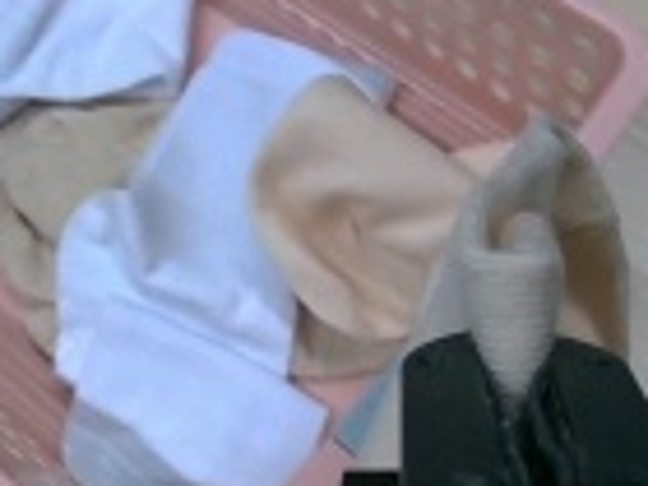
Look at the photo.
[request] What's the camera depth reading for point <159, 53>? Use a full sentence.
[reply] The camera's distance to point <159, 53> comes out to 0.386 meters.
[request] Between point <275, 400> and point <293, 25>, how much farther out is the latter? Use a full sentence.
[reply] Taking point <275, 400> as the reference, point <293, 25> is farther away by 0.069 meters.
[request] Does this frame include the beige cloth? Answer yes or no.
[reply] Yes.
